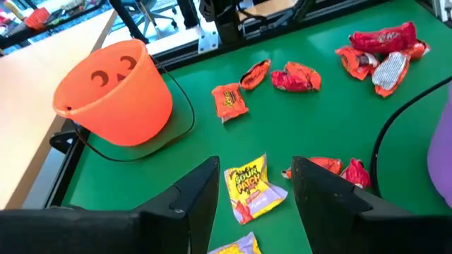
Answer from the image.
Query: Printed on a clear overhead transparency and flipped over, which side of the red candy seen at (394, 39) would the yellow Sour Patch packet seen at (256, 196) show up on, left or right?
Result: Right
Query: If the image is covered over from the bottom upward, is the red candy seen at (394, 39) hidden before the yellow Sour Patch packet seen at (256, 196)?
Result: No
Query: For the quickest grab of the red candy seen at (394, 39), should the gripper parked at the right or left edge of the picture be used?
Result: Right
